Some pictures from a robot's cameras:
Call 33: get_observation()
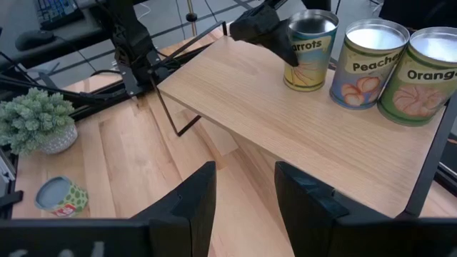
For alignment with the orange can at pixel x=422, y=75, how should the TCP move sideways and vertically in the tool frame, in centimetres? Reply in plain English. Along its own axes, the gripper should go toward the orange can at pixel x=422, y=75 by 19.9 cm right and 2.4 cm up.
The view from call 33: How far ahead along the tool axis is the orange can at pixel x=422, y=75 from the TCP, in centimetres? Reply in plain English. The approach depth from the fingertips to the orange can at pixel x=422, y=75 is about 15.6 cm.
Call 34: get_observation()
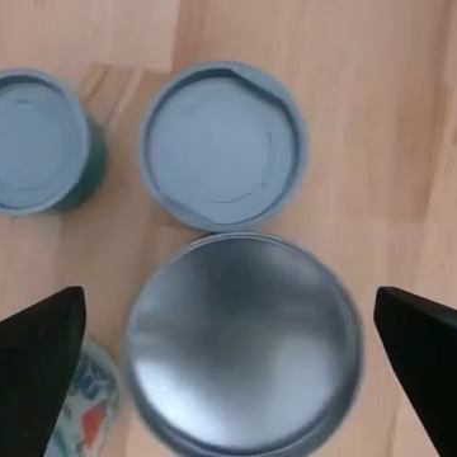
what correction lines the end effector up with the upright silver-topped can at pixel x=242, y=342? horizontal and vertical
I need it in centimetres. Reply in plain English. The alignment correction needed for the upright silver-topped can at pixel x=242, y=342 in the gripper's own frame is 0.1 cm right and 1.2 cm down.
